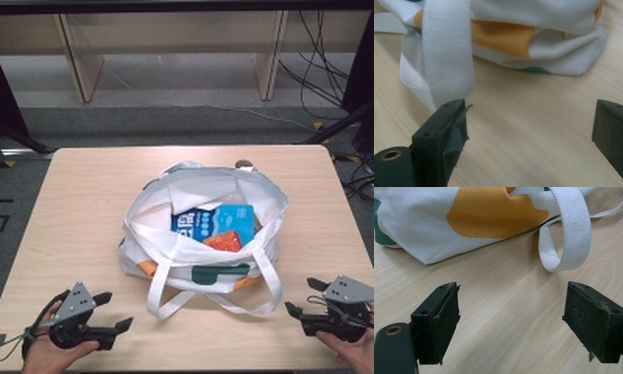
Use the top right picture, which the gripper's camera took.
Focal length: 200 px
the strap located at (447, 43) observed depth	0.100 m
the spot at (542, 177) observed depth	0.138 m
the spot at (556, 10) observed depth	0.139 m
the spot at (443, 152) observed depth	0.070 m
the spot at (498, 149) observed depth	0.152 m
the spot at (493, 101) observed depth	0.180 m
